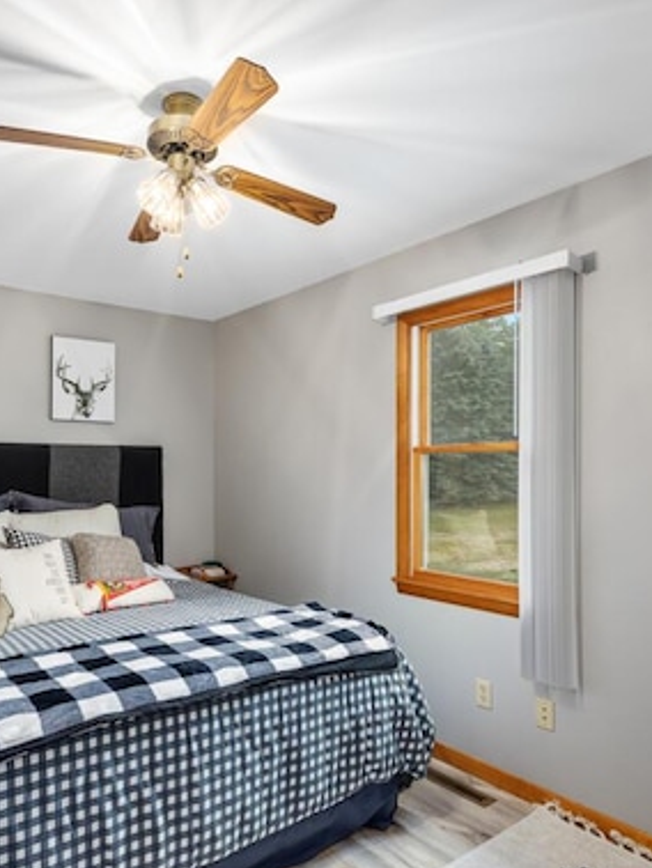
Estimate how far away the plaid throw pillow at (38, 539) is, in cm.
300.8
